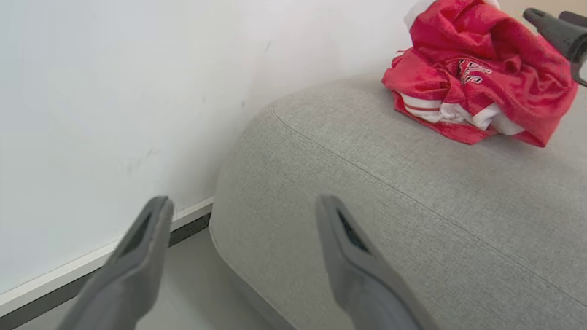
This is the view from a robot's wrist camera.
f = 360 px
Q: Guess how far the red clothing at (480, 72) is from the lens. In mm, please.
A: 403 millimetres.
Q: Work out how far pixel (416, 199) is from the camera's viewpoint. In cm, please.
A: 35.1 centimetres.
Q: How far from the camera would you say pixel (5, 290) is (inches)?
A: 15.5 inches.
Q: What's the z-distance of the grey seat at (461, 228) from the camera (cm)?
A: 33.2 centimetres.
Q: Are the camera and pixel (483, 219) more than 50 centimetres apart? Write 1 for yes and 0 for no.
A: 0
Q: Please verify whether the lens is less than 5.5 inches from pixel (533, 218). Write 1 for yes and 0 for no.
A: 0
